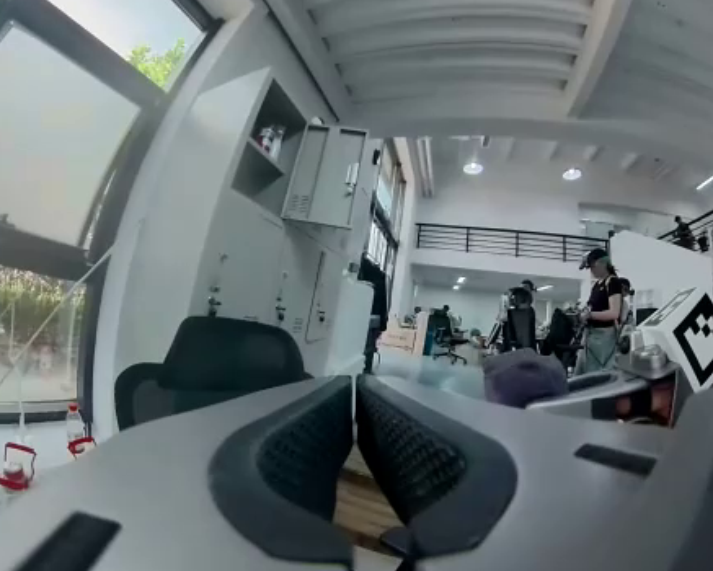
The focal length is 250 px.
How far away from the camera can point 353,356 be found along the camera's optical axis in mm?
1693

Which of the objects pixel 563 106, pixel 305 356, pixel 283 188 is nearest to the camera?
pixel 283 188

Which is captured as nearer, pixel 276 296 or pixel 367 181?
pixel 276 296

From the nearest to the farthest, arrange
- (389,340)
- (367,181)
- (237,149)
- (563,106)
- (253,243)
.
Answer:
(237,149)
(253,243)
(563,106)
(367,181)
(389,340)

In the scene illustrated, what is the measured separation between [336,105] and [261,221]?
5.559ft

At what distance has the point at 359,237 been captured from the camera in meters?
1.711

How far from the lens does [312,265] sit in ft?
3.600

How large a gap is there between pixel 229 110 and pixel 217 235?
1.452ft

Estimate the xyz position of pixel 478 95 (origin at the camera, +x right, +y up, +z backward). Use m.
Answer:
(1.019, 1.531, -1.552)

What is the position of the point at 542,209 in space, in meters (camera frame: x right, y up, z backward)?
(4.902, 1.876, -5.399)

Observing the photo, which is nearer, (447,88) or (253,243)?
(253,243)

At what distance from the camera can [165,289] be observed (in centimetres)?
59.7

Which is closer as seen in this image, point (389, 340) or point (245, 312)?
point (245, 312)

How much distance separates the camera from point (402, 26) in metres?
1.131

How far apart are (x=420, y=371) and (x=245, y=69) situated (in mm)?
4154

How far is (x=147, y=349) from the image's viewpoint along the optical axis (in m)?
0.600

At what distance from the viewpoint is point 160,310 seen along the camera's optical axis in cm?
59.4

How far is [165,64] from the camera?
78.7 cm

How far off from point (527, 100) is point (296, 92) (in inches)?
71.57

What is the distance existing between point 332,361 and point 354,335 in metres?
0.306

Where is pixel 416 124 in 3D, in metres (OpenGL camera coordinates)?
(0.524, 1.364, -1.814)

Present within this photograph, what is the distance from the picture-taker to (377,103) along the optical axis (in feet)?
6.198

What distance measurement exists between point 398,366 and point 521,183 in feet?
18.397
